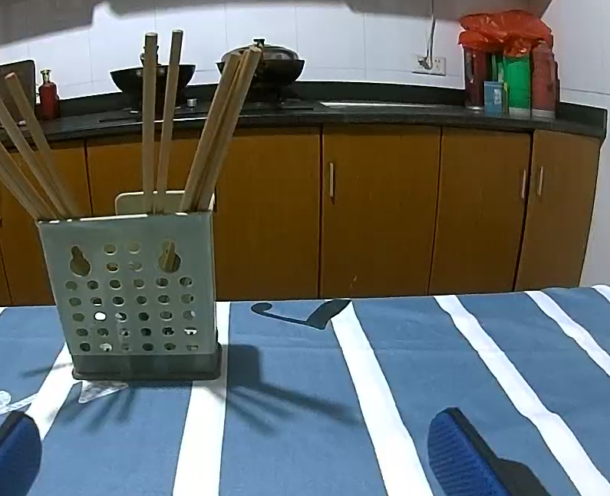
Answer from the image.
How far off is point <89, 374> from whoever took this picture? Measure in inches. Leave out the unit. 14.6
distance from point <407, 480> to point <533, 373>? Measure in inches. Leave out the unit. 7.7
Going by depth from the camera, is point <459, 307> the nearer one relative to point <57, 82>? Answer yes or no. yes
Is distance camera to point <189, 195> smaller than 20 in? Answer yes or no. yes
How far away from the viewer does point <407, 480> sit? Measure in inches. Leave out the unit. 11.0
